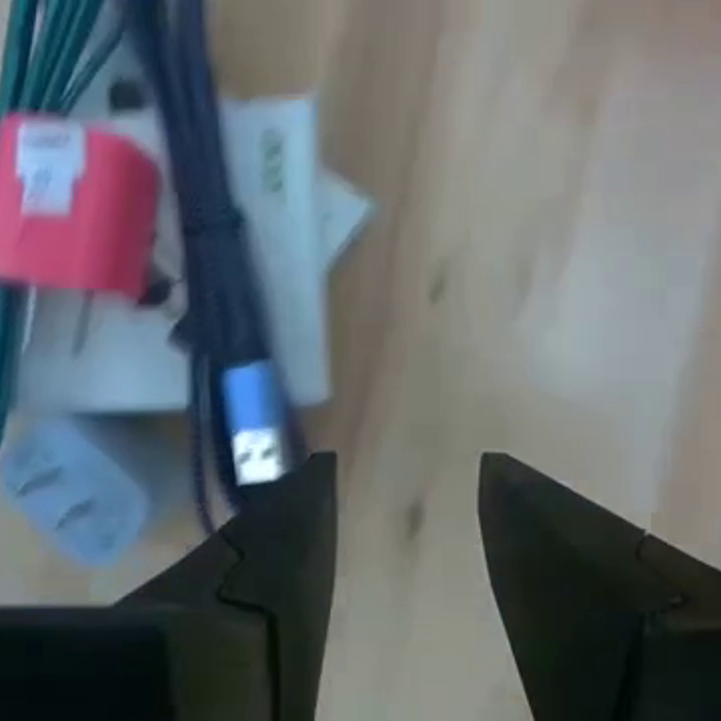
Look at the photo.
In the plane at right angles to the fingers, the tool must move to align with the red charger block at <51, 201> by 3 in to the left and 2 in up.
Before approaching the small grey adapter at <77, 491>, the arm must first move 3 in to the left and 2 in down.
The approach-axis offset between the TCP and the red charger block at <51, 201> is 2 in.
Along where the gripper points, the separation between its tips and the small grey adapter at <77, 491> is 2 in.
